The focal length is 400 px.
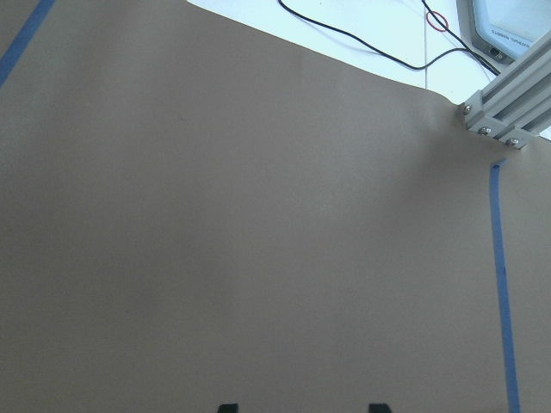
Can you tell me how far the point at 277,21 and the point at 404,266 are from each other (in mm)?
376

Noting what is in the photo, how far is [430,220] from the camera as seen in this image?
1.077ft

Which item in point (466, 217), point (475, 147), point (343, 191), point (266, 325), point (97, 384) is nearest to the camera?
point (97, 384)

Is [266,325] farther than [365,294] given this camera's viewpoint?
No

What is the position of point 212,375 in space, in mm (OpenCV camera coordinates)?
(-37, 96, 230)

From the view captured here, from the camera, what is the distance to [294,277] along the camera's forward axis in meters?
0.271

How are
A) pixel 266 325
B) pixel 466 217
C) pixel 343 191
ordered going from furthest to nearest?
pixel 466 217 → pixel 343 191 → pixel 266 325

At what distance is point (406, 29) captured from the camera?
60.1 cm

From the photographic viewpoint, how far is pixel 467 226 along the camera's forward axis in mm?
337

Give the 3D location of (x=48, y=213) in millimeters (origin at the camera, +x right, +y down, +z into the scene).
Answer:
(-136, 3, 239)

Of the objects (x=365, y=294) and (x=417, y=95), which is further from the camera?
(x=417, y=95)

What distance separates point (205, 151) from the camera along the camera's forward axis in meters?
0.290

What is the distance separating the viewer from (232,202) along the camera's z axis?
0.280 meters

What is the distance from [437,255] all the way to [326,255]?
0.096m

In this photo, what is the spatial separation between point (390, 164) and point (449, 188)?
0.059 meters

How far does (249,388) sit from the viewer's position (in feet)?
0.763

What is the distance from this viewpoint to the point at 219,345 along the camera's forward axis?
23.8cm

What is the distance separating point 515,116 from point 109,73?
345mm

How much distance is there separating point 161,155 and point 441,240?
0.226m

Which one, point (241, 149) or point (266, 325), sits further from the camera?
point (241, 149)

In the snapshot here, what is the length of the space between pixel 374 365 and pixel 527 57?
0.908ft

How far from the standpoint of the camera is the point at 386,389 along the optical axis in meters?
0.255

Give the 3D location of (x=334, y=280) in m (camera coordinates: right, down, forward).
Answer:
(0.041, 0.050, 0.279)
